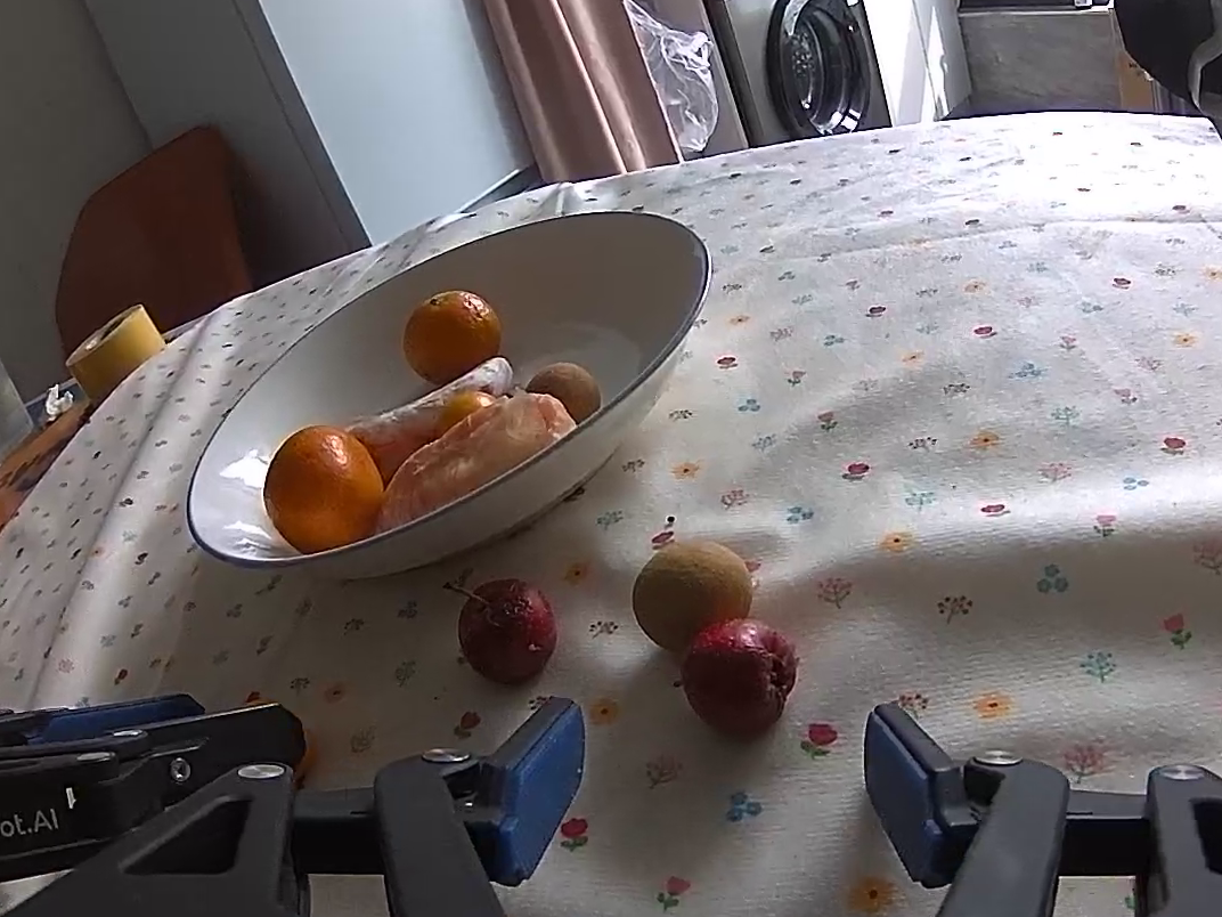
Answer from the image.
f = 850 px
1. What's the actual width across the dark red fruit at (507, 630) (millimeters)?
About 25 mm, judging by the image.
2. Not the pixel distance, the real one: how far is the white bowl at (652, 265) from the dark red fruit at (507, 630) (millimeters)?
Roughly 159 mm.
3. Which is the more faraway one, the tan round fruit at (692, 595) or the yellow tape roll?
The yellow tape roll sits farther back.
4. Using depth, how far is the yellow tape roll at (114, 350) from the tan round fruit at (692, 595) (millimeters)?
It comes to 561 mm.
